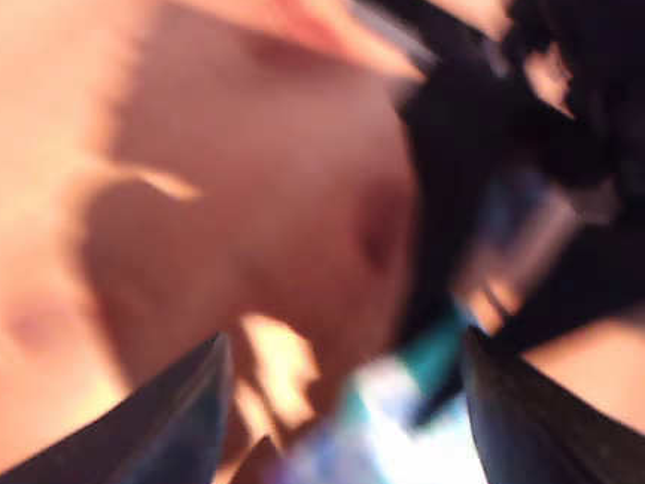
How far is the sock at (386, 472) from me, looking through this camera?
15.4 cm.
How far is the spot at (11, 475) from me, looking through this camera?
8.2 cm.
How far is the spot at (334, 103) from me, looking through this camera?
24.0 cm.
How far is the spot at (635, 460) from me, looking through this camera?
8.4 cm.
